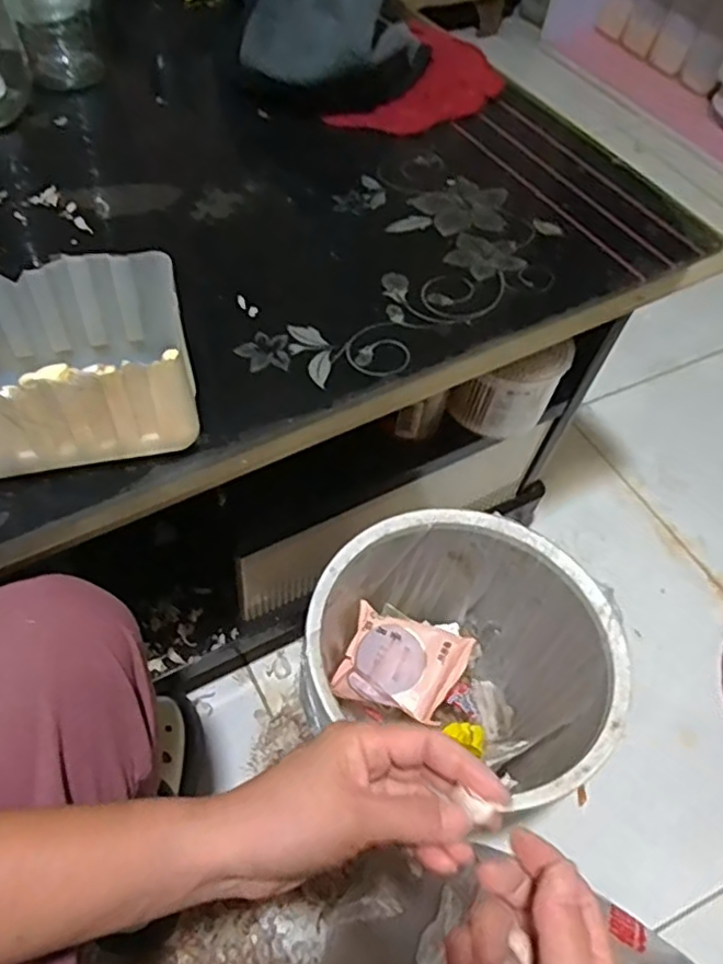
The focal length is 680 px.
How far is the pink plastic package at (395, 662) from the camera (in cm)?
62.2
